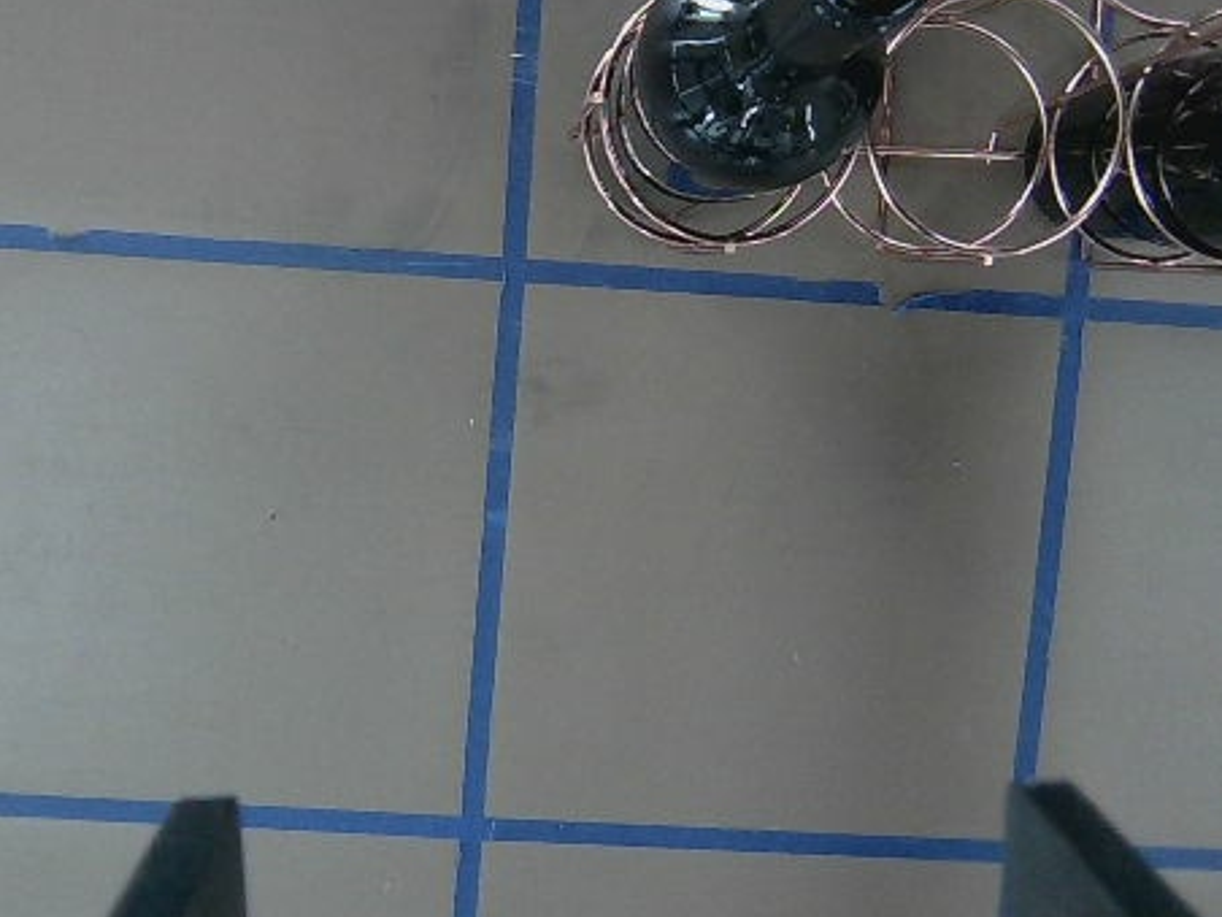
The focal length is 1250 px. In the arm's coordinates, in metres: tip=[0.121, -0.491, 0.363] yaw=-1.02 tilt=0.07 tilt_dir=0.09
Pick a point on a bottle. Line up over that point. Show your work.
Bottle: pixel (761, 58)
Spot straight below the gripper: (526, 470)
Offset right in the picture ~ 0.057 m
Offset up in the picture ~ 0.131 m
Picture right, in the arm's axes = (cos(yaw), sin(yaw)) = (cos(-1.02), sin(-1.02)) = (0.523, -0.852)
Picture up, in the arm's axes = (-sin(yaw), cos(yaw)) = (0.852, 0.523)
Move = offset right * picture right + offset up * picture up = 0.057 * (0.523, -0.852) + 0.131 * (0.852, 0.523) = (0.141, 0.020) m
Target = tip + move = (0.121, -0.491) + (0.141, 0.020) = (0.262, -0.471) m
Length of the move = sqrt(0.141**2 + 0.020**2) = 0.142 m
Lined up before moving (within 0.02 m)? 0.142 >= 0.02, so no
